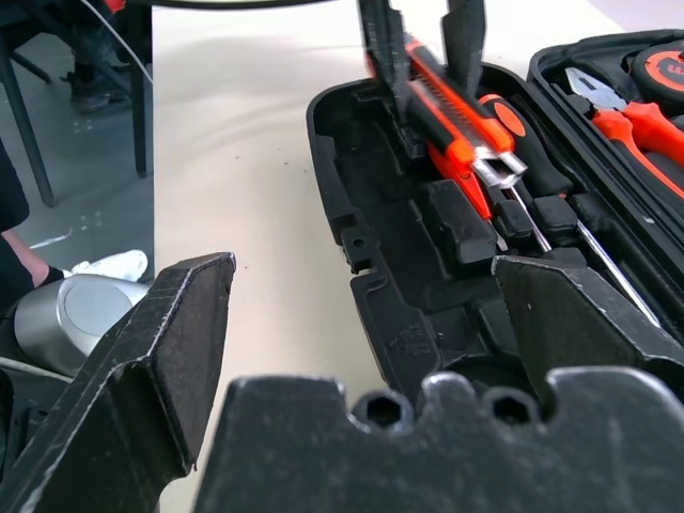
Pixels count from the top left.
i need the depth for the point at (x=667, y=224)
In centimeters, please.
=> 19.8 cm
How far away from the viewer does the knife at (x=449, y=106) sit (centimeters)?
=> 22.8 cm
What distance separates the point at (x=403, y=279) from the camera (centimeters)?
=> 21.0 cm
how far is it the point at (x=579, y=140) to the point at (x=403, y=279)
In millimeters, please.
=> 132 mm
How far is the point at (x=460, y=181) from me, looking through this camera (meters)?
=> 0.226 m
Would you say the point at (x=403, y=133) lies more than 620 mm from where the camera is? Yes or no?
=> No
